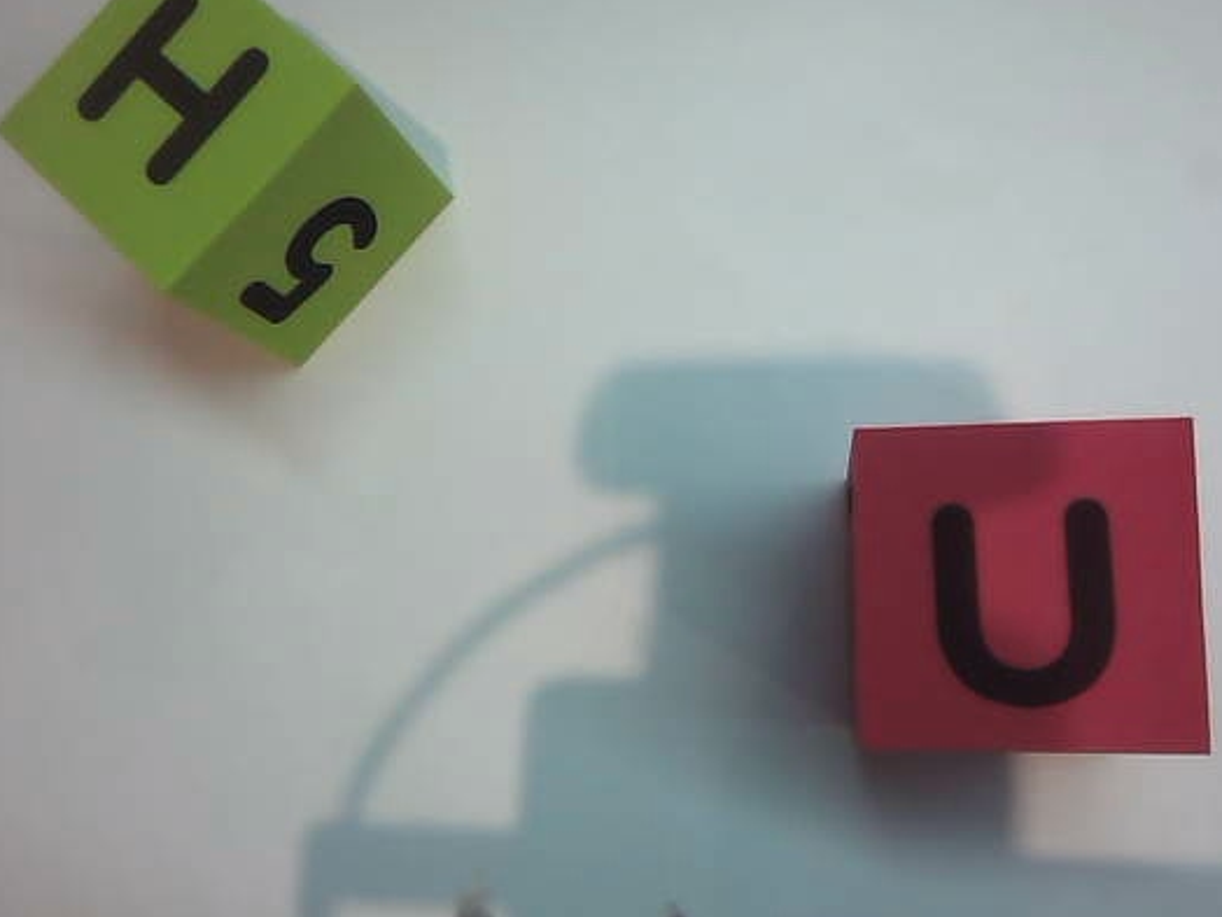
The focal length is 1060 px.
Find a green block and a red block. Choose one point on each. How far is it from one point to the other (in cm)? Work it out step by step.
Green block: at (225, 152), depth ~ 19.0 cm
Red block: at (1027, 556), depth ~ 16.3 cm
Difference in the image plane ~ 15.2 cm
Depth difference = 19.0 - 16.3 = 2.7 cm
Distance = sqrt(difference in the image plane**2 + depth difference**2) = sqrt(15.2**2 + 2.7**2) = 15.4 cm
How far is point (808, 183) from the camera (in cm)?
22.7
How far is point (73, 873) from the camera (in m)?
0.23
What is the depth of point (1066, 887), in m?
0.20
